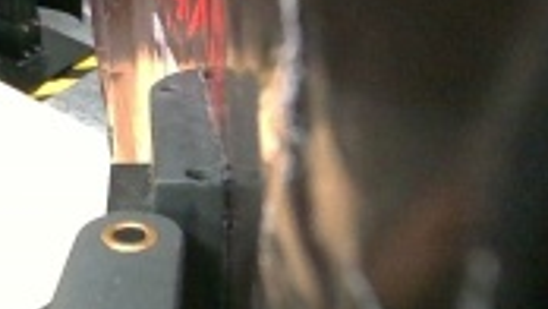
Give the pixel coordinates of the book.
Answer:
(502,67)

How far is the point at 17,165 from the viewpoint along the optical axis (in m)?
0.60

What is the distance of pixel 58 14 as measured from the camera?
6.127ft

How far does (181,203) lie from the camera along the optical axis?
3.29 inches

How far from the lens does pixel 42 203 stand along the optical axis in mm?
570

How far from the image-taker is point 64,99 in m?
1.70
